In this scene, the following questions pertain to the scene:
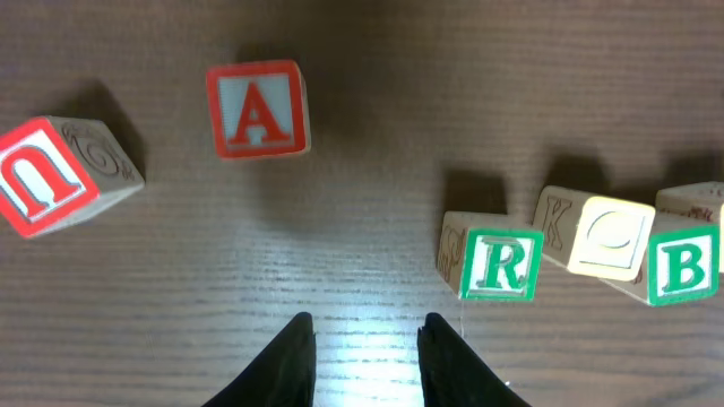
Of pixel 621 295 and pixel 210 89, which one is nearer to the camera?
pixel 210 89

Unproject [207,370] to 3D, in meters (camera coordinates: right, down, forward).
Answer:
(-0.071, 0.075, 0.165)

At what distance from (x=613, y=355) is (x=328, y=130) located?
179 mm

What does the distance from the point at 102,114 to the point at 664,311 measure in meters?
0.271

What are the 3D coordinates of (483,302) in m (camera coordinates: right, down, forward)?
(0.056, 0.046, 0.172)

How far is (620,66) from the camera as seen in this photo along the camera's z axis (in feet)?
0.522

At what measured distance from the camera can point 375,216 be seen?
160 mm

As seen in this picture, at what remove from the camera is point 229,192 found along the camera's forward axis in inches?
6.03

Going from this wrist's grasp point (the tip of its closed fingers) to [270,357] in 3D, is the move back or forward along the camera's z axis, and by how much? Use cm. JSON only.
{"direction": "back", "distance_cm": 2.4}

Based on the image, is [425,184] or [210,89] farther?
[425,184]

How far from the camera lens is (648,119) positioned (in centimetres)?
16.4

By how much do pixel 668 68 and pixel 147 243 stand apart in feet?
0.782

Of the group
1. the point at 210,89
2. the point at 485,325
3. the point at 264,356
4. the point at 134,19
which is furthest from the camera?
the point at 485,325

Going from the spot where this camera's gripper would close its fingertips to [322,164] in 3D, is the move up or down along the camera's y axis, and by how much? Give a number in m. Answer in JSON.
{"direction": "up", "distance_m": 0.050}

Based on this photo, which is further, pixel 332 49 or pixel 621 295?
pixel 621 295

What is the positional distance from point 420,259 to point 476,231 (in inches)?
1.50

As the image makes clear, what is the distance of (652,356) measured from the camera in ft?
0.607

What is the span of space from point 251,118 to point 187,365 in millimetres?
118

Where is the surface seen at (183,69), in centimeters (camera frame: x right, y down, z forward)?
(-7.1, -5.3, 14.4)

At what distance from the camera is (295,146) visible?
0.122m

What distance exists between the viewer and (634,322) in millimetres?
181

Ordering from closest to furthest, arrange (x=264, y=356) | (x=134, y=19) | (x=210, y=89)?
(x=264, y=356) → (x=210, y=89) → (x=134, y=19)

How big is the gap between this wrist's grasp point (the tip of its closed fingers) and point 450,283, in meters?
0.063

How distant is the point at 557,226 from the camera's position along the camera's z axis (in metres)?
0.149

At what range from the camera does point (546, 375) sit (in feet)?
0.595

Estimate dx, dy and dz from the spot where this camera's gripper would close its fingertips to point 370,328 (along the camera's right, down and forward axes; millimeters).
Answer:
(4, 23, 73)

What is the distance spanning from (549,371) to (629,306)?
0.051 meters
